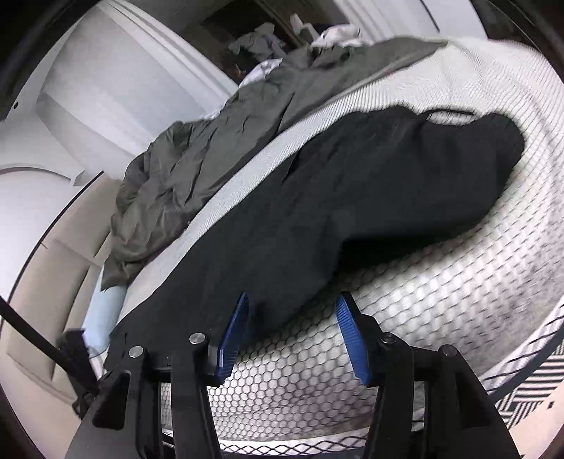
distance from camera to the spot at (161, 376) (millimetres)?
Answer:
~60 millimetres
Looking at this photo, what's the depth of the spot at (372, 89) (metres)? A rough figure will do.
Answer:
~0.40 metres
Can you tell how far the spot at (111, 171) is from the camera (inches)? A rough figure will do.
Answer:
~63 inches
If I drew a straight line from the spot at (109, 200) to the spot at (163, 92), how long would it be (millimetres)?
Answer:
~1092 millimetres
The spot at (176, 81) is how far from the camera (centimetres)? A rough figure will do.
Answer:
~123 centimetres
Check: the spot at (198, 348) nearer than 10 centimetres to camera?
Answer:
Yes
